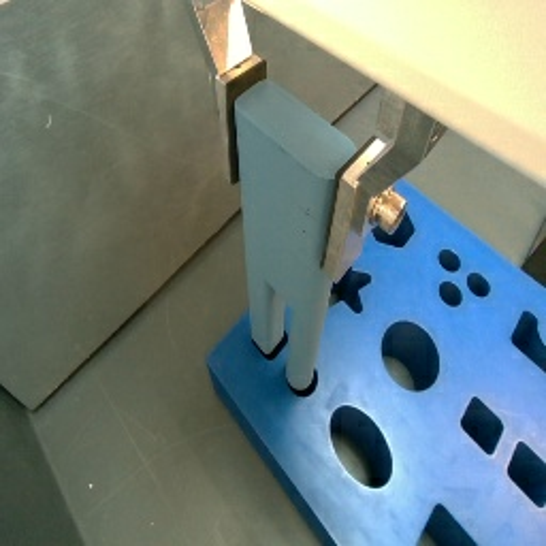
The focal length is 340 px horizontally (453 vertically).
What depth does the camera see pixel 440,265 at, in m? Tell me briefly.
Pixel 440,265 lies at roughly 0.289 m from the camera.

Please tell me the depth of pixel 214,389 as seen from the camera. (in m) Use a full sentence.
As far as I can tell, pixel 214,389 is 0.295 m from the camera.

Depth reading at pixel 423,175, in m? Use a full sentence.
Relative to the camera, pixel 423,175 sits at a depth of 0.409 m.

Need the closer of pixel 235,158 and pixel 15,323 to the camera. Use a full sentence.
Of pixel 15,323 and pixel 235,158, the one nearer the lens is pixel 235,158.

